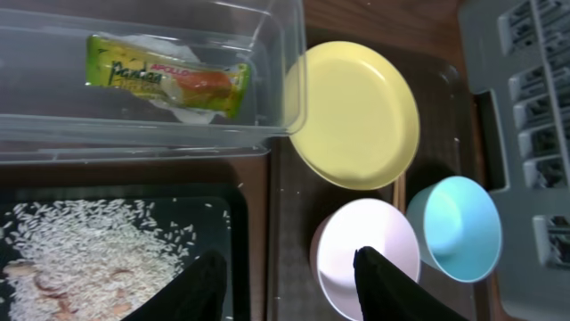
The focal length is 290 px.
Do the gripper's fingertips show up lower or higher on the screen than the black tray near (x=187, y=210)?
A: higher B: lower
B: lower

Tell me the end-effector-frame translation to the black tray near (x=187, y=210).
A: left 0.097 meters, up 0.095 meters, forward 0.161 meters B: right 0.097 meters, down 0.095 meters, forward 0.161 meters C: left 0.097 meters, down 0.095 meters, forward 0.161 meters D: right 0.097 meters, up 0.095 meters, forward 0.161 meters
C: left 0.097 meters, down 0.095 meters, forward 0.161 meters

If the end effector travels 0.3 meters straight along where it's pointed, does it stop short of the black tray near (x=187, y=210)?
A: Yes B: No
B: No

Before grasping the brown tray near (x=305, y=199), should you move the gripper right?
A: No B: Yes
B: Yes

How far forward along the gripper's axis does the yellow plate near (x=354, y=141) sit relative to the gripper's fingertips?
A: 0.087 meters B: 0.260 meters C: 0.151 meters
B: 0.260 meters

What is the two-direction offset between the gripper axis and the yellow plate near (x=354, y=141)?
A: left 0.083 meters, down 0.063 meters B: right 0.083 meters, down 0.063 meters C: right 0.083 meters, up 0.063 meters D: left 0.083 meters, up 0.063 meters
B: right 0.083 meters, down 0.063 meters

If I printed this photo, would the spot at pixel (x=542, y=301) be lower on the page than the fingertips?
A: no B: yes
B: yes

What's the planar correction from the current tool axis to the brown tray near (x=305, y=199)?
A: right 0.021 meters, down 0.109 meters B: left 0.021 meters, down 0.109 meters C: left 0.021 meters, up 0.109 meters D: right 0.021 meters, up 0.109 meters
A: right 0.021 meters, down 0.109 meters

